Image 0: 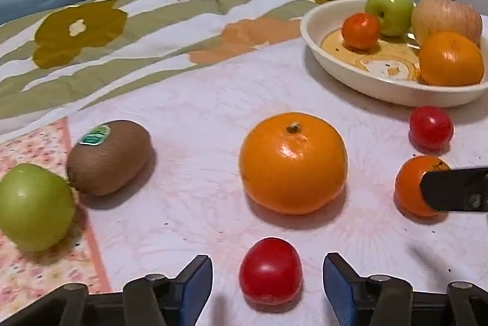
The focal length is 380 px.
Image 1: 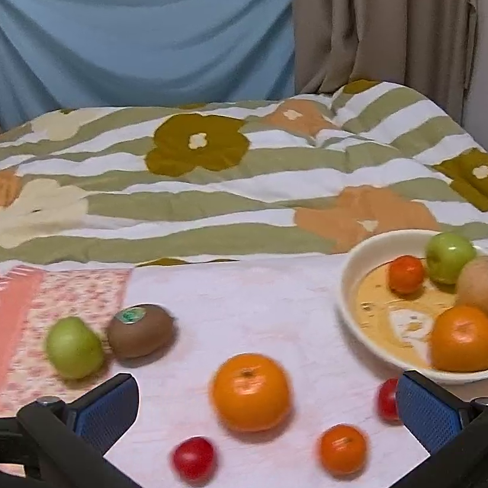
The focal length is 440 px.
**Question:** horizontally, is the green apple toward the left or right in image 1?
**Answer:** left

